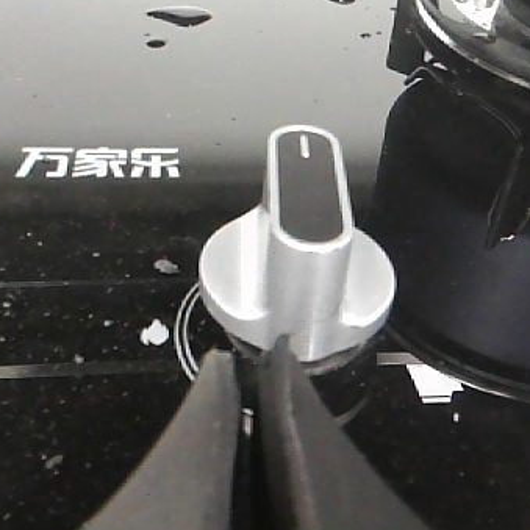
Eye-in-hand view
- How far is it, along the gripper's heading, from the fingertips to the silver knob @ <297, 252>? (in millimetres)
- 28 mm
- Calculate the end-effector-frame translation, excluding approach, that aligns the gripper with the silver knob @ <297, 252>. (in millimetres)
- right 9 mm / up 12 mm
